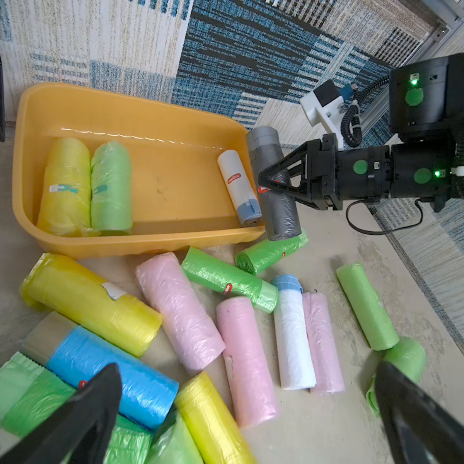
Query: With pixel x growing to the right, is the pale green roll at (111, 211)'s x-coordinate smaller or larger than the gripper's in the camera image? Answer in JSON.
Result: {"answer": "smaller"}
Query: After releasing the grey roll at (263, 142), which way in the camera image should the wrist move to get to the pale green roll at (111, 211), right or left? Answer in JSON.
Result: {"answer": "left"}
